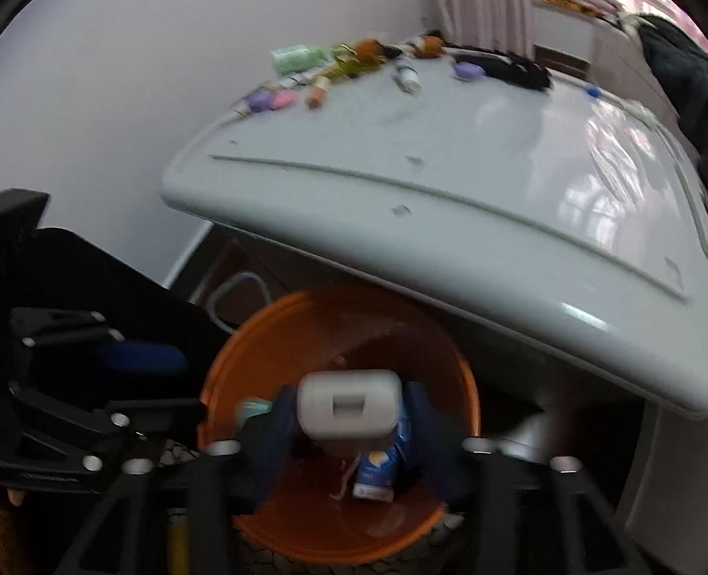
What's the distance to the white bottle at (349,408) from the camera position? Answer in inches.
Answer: Roughly 4.2 in.
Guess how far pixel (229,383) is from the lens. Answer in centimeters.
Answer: Roughly 25.0 cm.
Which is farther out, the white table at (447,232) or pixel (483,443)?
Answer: The white table at (447,232).
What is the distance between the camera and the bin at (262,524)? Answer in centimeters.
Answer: Roughly 18.4 cm.
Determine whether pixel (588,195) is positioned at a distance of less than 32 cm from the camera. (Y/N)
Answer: Y.
